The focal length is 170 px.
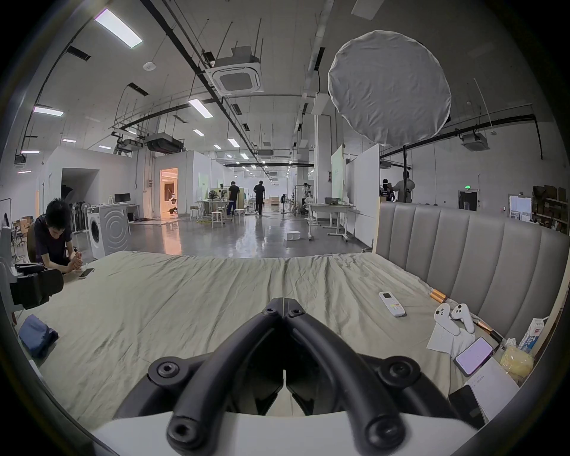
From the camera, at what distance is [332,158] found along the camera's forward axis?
14.120 ft

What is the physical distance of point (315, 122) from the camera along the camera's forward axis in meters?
5.584

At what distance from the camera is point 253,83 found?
2.550 m

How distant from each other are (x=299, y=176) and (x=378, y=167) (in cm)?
509.7

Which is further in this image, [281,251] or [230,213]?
[230,213]

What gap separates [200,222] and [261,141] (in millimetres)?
4902

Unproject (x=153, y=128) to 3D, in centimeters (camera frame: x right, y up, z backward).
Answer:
(-558.6, 421.6, -484.3)

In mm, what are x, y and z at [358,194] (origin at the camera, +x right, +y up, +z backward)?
(1508, 687, -3223)

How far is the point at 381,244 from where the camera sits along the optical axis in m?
0.959

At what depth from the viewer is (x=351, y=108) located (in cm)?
92.4

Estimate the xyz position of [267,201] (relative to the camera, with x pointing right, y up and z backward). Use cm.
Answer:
(-74.4, 114.6, -703.4)

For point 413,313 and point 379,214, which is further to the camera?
point 379,214

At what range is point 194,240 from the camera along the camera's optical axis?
333.8 centimetres

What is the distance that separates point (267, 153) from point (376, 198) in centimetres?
618.7

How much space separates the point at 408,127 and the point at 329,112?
5.955 m

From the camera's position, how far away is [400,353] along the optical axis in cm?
27.5

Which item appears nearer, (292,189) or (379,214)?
(379,214)

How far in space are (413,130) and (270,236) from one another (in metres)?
3.294

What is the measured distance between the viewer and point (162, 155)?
5.981 metres

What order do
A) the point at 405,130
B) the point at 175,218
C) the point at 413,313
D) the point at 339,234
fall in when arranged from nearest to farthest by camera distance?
the point at 413,313 < the point at 405,130 < the point at 339,234 < the point at 175,218

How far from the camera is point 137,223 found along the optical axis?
4.925m

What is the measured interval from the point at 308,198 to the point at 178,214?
5.692 m

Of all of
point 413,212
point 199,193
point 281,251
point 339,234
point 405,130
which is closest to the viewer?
point 413,212
